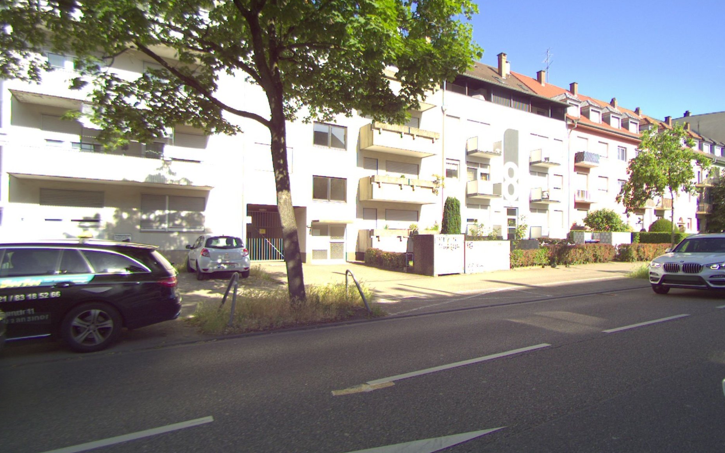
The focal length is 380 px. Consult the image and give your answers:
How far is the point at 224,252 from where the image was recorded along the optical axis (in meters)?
12.9

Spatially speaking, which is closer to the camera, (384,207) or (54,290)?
(54,290)

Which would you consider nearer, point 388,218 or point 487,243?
point 487,243

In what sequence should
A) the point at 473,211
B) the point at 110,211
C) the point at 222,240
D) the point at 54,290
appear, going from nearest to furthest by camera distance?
the point at 54,290, the point at 222,240, the point at 110,211, the point at 473,211

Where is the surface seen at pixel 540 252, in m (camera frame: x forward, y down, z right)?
(17.99, 1.18, 8.39)

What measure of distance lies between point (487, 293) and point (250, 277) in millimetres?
7360

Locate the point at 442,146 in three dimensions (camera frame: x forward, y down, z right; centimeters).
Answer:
(2480, -496, 520)

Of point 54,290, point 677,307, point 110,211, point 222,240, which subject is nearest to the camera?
point 54,290

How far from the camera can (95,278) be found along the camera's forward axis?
538 cm

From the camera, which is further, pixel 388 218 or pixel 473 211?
pixel 473 211

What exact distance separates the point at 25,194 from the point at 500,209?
1017 inches

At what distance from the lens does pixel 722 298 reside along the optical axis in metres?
8.93

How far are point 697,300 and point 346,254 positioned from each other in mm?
15196

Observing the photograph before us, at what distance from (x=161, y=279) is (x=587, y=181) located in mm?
35487

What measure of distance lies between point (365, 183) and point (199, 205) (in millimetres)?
8338

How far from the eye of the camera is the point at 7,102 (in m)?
14.2

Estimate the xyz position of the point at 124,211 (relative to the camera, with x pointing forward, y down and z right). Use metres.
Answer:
(15.97, -0.58, -9.78)

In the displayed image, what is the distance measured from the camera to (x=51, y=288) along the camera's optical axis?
201 inches

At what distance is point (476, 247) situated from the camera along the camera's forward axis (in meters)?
16.0

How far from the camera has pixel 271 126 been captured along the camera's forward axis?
24.3ft

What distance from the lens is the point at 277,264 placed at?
16928 mm

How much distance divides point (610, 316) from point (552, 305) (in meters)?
1.47

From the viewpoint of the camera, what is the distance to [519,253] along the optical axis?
1720 cm
